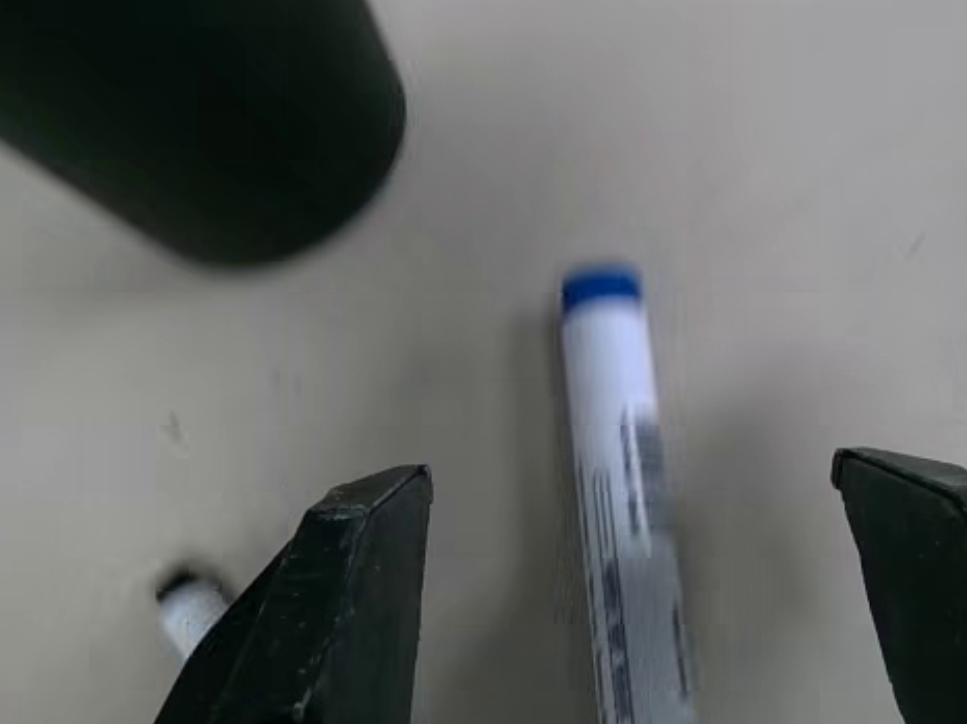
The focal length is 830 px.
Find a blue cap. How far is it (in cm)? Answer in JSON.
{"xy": [598, 283], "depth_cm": 12.4}
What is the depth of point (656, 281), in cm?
13.0
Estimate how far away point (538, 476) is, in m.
0.124
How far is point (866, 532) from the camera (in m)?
0.099
